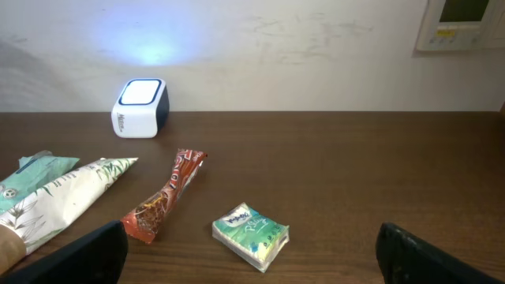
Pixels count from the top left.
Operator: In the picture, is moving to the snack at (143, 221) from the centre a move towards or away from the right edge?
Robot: away from
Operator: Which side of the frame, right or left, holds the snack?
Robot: left
